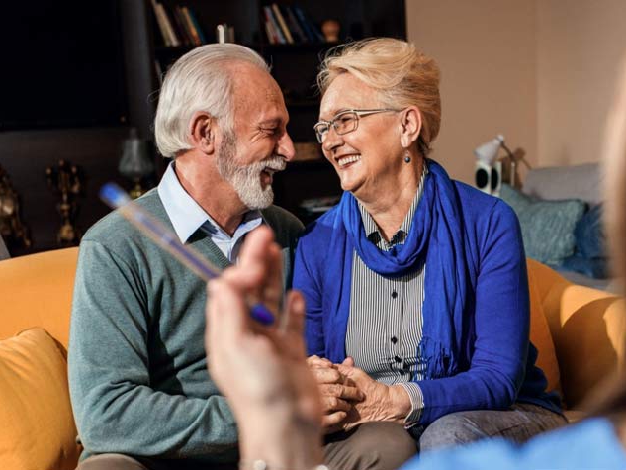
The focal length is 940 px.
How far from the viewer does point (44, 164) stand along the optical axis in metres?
5.09

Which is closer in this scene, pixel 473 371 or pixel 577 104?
pixel 473 371

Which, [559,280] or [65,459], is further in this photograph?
[559,280]

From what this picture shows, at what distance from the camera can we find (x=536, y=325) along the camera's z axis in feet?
7.18

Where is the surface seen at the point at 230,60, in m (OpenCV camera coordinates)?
(-0.16, -0.34, 1.86)

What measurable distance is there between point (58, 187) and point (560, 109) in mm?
2827

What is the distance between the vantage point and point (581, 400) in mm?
2195

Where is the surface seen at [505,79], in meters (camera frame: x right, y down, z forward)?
(1.19, -0.96, 5.69)

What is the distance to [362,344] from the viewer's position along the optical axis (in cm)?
181

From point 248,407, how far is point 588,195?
393cm

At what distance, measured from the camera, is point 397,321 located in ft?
5.95

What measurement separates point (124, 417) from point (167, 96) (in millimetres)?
641

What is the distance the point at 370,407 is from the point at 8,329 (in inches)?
35.1

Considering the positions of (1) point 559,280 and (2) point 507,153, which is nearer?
(1) point 559,280

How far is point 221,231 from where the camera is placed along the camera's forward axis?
6.07 feet

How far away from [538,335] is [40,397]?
1.10 meters

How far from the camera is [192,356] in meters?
1.77

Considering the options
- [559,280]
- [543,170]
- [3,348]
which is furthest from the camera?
[543,170]

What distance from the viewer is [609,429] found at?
0.54 m

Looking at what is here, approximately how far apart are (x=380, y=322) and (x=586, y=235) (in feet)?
7.41

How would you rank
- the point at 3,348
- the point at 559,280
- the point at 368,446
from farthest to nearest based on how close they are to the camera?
the point at 559,280, the point at 3,348, the point at 368,446

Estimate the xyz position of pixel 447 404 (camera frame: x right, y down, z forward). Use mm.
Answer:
(243, 306, 1679)

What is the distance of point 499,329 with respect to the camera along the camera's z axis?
5.68ft
